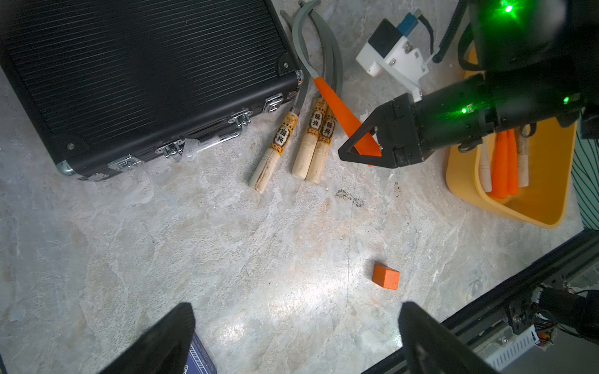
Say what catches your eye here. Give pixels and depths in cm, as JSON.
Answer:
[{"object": "orange-handled sickle", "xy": [338, 103], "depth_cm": 29.1}]

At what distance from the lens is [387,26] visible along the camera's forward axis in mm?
226

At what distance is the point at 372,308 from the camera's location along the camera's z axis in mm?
370

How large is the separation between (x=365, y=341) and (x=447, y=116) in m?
0.353

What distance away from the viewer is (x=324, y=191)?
0.355 metres

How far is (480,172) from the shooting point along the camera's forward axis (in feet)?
1.376

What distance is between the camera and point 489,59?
16.5 cm

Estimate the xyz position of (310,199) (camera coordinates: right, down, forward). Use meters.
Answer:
(0.025, 0.014, 0.348)

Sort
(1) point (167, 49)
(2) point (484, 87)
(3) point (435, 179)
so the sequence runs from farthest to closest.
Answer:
1. (3) point (435, 179)
2. (1) point (167, 49)
3. (2) point (484, 87)

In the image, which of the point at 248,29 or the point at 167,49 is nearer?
the point at 167,49

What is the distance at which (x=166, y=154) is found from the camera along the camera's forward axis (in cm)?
25.3

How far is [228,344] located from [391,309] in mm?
282

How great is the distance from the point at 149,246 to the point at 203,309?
11.0cm

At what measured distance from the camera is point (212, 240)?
0.306 m

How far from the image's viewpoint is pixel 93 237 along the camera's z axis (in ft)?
0.879

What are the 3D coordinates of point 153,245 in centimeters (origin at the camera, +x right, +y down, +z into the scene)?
(-19.3, 6.9, 28.6)

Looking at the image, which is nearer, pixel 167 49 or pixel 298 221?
pixel 167 49

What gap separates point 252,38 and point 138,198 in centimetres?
24.9
